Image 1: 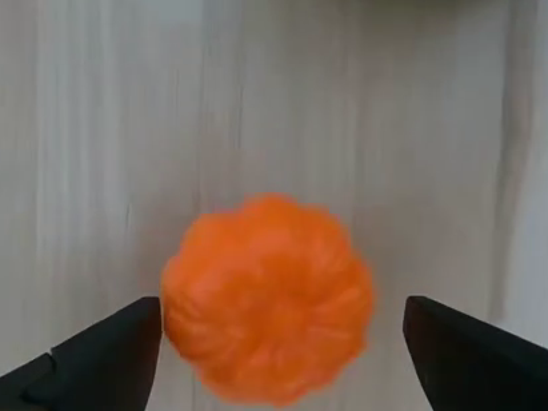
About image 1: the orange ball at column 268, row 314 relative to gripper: Left by 5 mm, then up by 8 mm, then back by 12 mm
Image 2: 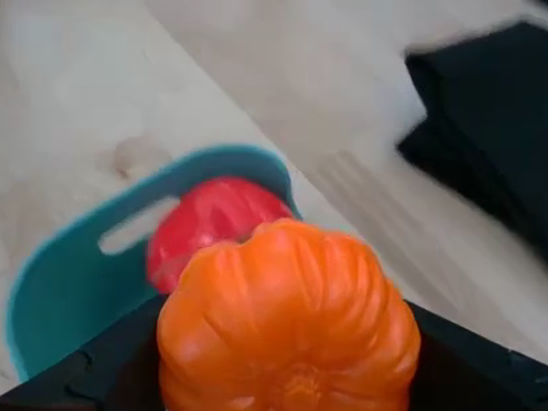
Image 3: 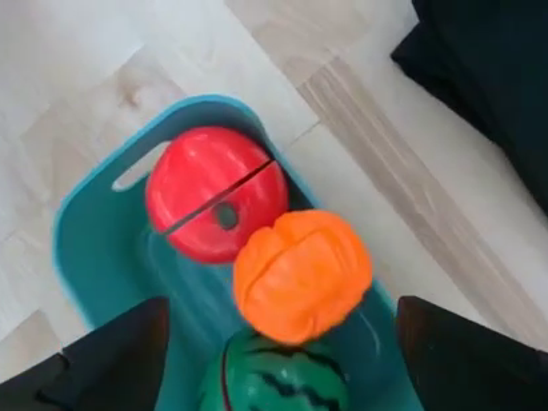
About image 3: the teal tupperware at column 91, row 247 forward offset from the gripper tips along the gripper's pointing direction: 81 mm
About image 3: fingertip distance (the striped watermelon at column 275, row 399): 63 mm
